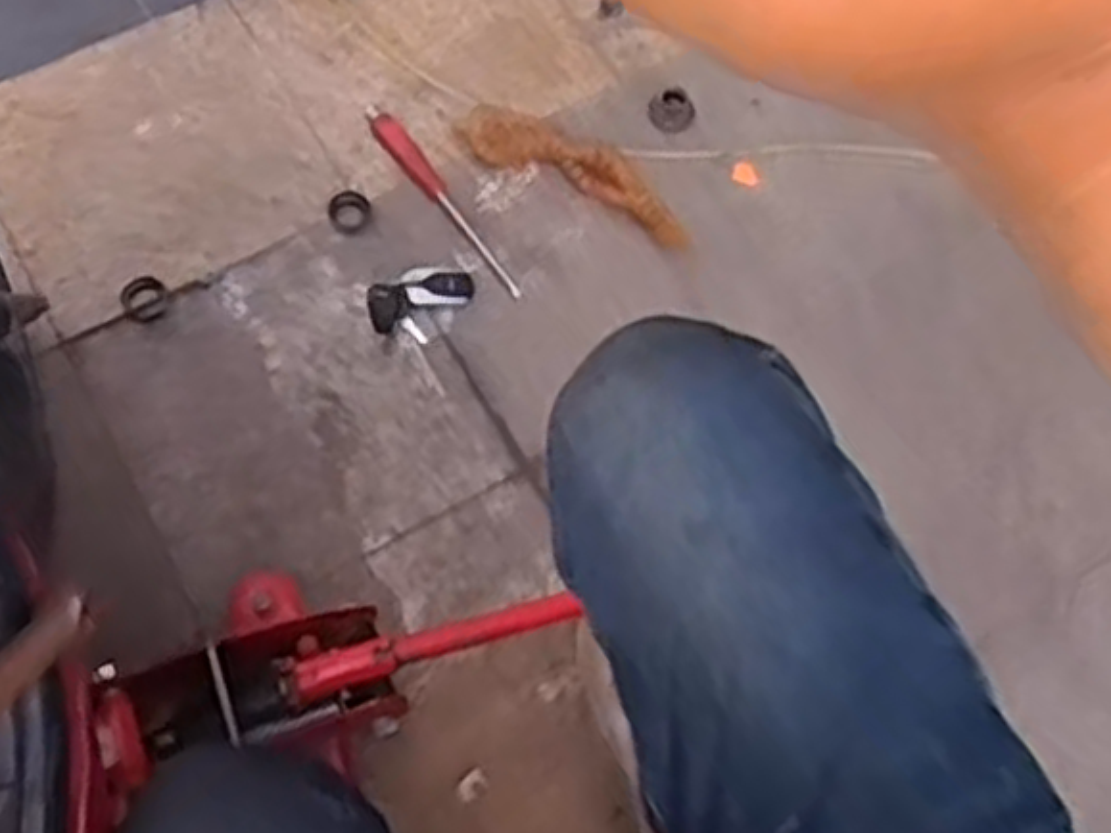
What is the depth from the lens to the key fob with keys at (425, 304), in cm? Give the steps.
Opposite edges: (365, 298), (475, 297)
Actual span across the view ≈ 9.9 cm
Span in the image = √((475 − 365)² + (298 − 297)²) = 110 px
Focal length ≈ 1260 px
Depth = focal length × actual span / span in the image = 1260 × 9.9 / 110 = 113.4 cm
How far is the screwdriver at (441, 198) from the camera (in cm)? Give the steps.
Opposite edges: (369, 114), (520, 291)
Actual span across the view ≈ 21.8 cm
Span in the image = √((520 − 369)² + (291 − 114)²) = 233 px
Depth = focal length × actual span / span in the image = 1260 × 21.8 / 233 = 117.9 cm
